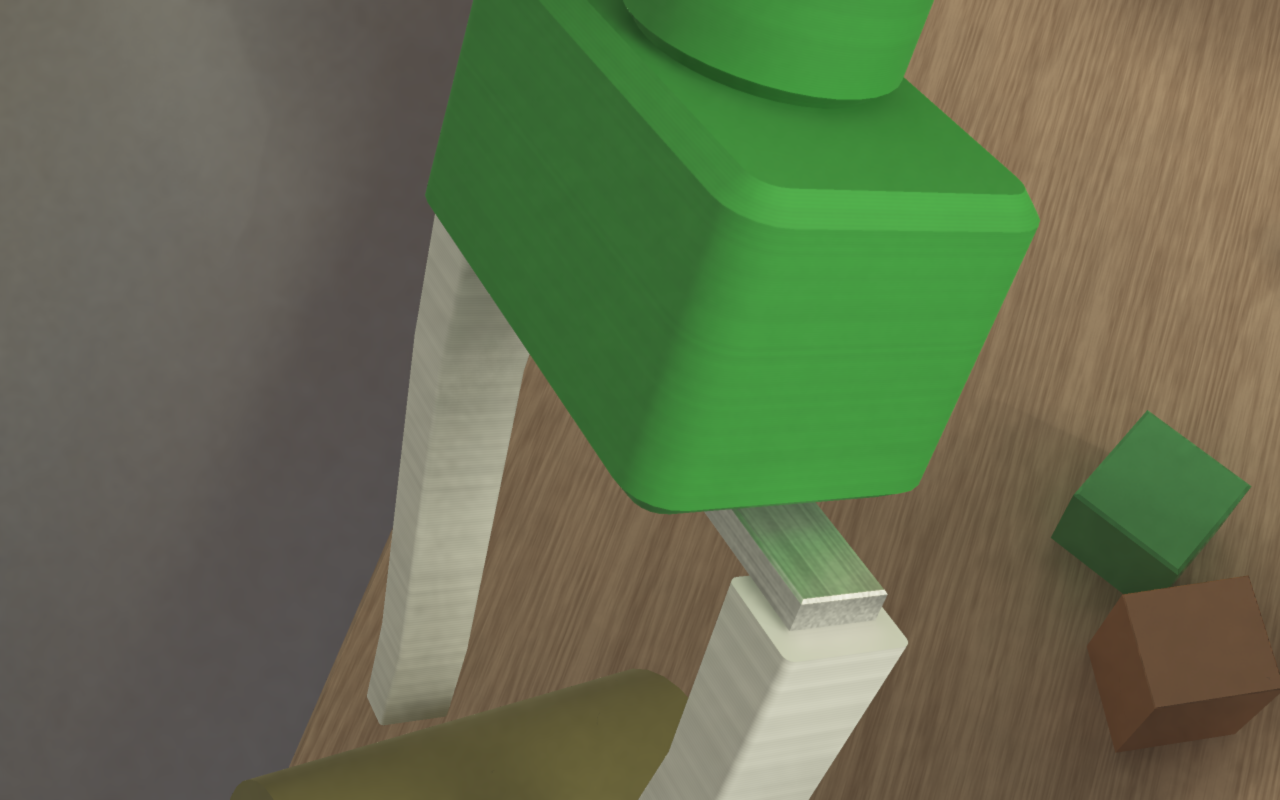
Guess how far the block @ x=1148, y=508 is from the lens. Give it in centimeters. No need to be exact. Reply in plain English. Seen from the camera, the block @ x=1148, y=508 lies at a depth of 63 cm.
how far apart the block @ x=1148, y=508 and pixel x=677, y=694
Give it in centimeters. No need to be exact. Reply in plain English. A string stretched from the block @ x=1148, y=508 to pixel x=677, y=694 would measure 31 cm.
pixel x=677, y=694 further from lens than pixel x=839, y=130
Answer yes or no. yes
